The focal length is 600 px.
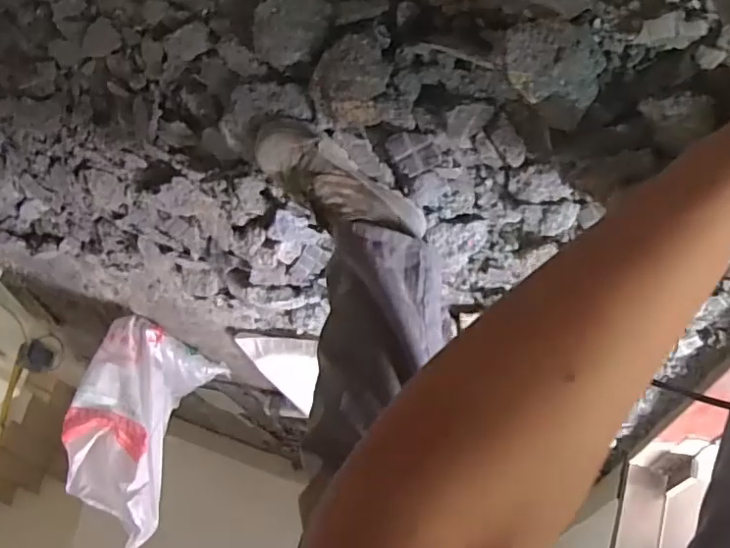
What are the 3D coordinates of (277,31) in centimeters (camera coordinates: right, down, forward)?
(-11.6, -27.4, 65.2)

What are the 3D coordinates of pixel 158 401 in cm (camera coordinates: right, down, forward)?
(-62.4, 34.1, 167.0)

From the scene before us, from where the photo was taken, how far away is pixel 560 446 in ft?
0.668

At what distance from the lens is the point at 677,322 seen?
0.226 m

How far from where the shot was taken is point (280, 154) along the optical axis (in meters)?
0.763

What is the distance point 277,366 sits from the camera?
1.565 metres

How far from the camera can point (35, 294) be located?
2.132 m

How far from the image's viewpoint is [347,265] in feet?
2.328

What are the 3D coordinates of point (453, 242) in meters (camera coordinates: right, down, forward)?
(0.129, -0.046, 0.882)

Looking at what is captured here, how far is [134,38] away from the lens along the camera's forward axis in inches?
30.95

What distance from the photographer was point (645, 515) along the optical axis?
49.01 inches

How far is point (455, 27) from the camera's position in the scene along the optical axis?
600 mm
